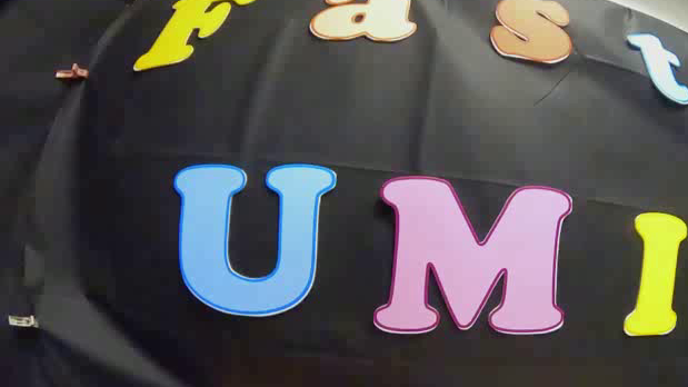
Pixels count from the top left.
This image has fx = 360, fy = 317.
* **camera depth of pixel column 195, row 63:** 75.6 cm.
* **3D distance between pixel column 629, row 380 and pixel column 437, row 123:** 74.5 cm.
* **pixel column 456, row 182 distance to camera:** 61.5 cm.
